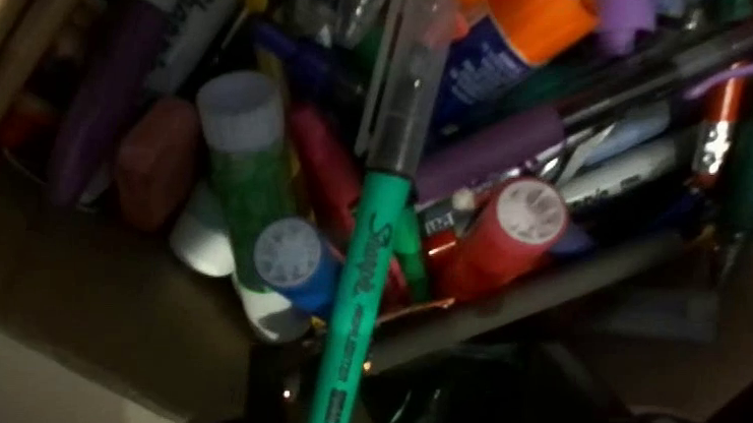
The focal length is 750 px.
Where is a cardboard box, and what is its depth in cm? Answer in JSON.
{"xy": [54, 326], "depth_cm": 15.6}
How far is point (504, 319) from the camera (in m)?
0.204
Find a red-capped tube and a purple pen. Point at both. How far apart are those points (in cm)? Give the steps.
Red-capped tube: pixel (500, 240), depth ~ 18.5 cm
Purple pen: pixel (500, 154), depth ~ 18.0 cm
Offset across the image ~ 2.1 cm
Depth offset = 18.5 - 18.0 = 0.5 cm
Straight-line distance = sqrt(offset across the image**2 + depth offset**2) = sqrt(2.1**2 + 0.5**2) = 2.2 cm
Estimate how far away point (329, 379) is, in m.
0.178
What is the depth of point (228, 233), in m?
0.190
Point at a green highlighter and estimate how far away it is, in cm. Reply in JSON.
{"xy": [358, 291], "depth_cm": 17.3}
